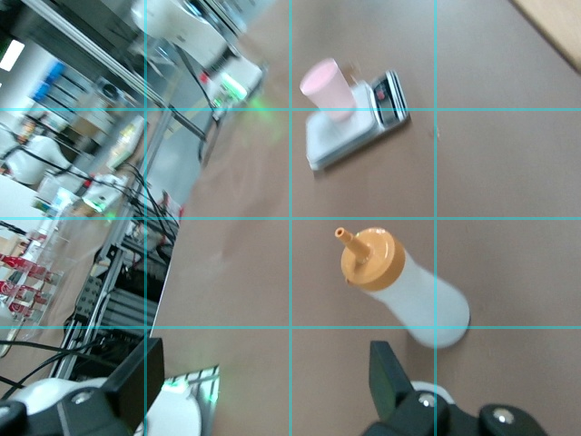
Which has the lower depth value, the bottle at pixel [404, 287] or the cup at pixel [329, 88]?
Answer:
The bottle is the nearer one.
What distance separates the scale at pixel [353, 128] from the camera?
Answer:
62.0 cm or so.
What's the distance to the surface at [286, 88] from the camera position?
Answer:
That's 99.0 cm.
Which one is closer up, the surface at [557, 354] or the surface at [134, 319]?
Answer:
The closer one is the surface at [557, 354].
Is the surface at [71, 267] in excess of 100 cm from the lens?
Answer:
yes
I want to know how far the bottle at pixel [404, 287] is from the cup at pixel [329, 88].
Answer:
I'd say 41.1 cm.
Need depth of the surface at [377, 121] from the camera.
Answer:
60.4 cm.
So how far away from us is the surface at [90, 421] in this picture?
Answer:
Looks like 9.4 cm.
